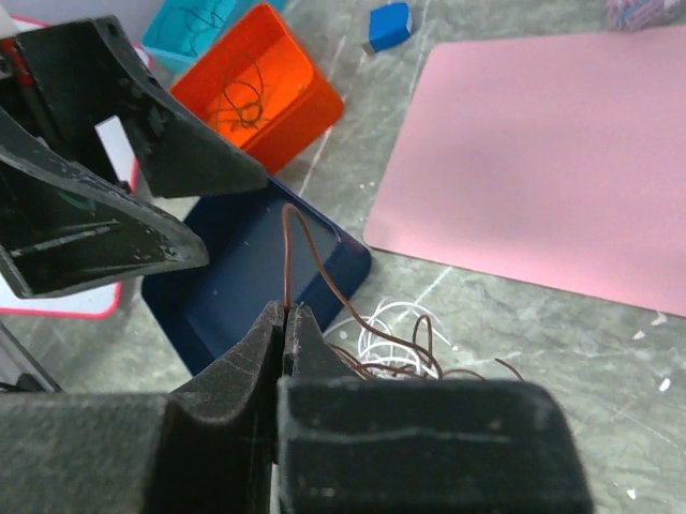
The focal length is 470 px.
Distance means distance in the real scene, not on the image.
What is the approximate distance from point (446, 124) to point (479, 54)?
0.250ft

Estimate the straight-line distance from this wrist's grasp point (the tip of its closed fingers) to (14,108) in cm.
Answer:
16.7

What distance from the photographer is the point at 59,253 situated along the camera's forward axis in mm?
188

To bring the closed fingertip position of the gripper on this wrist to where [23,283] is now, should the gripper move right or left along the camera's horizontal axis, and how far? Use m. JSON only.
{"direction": "left", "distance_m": 0.117}

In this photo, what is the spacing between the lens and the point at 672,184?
32.8 cm

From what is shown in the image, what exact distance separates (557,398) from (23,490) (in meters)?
0.342

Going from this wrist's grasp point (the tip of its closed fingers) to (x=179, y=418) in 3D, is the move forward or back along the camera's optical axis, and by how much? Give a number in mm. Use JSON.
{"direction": "back", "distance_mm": 113}

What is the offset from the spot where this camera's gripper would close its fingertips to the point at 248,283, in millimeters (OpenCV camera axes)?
(-84, 10, 336)

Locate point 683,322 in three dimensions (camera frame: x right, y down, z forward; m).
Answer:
(0.210, 0.041, 0.301)

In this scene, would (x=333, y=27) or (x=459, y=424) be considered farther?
(x=333, y=27)

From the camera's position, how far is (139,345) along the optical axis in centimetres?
53.6

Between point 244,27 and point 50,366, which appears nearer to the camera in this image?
point 244,27

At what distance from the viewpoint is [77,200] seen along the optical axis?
0.178 metres

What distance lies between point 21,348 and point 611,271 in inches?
29.85

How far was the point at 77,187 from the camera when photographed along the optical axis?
0.170 meters

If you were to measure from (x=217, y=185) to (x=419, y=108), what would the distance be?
0.260 m

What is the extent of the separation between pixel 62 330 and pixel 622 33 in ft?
2.363

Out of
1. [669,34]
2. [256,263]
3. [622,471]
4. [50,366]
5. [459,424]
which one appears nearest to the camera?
[459,424]

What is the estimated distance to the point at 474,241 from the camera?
38.1 cm

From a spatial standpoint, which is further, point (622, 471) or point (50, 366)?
point (50, 366)

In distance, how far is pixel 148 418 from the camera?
3.1cm

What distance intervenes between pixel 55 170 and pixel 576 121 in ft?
1.195

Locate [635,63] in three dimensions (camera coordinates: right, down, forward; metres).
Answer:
(0.222, -0.148, 0.368)

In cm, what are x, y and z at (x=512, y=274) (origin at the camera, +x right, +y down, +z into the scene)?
(12.7, 1.3, 35.8)

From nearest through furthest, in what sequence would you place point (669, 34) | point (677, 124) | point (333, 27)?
1. point (677, 124)
2. point (669, 34)
3. point (333, 27)

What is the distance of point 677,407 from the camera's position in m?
0.289

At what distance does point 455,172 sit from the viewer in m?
0.410
